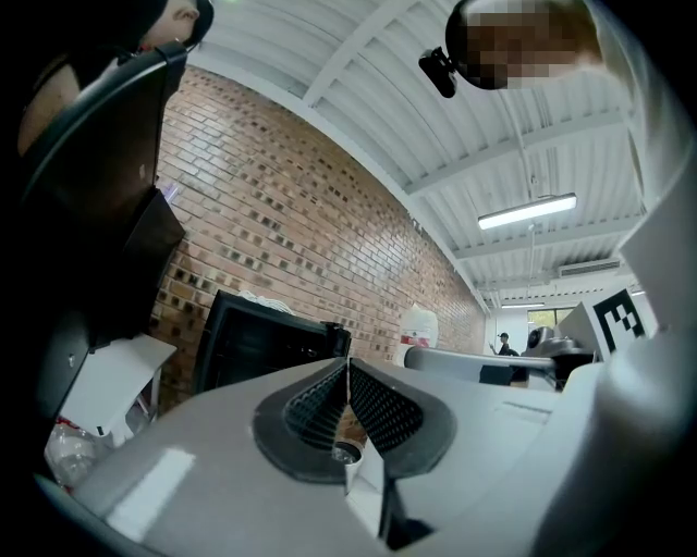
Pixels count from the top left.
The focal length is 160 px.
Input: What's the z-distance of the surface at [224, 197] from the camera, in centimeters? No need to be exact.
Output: 67
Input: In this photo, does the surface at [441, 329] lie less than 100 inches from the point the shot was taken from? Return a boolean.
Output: true
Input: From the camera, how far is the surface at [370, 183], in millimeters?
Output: 1394
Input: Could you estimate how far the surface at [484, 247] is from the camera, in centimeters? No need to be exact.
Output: 245
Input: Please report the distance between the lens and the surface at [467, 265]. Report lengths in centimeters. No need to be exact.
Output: 320
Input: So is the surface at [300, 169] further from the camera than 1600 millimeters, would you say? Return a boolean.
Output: false
